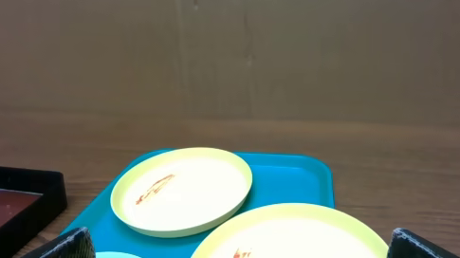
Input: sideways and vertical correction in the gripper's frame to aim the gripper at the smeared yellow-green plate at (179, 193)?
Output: Left 8.3 centimeters, down 18.1 centimeters.
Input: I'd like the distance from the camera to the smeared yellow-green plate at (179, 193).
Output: Roughly 42.1 centimeters.
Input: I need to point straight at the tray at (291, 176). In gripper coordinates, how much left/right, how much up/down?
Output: Right 7.3 centimeters, down 17.2 centimeters.
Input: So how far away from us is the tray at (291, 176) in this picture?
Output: Roughly 44.3 centimeters.
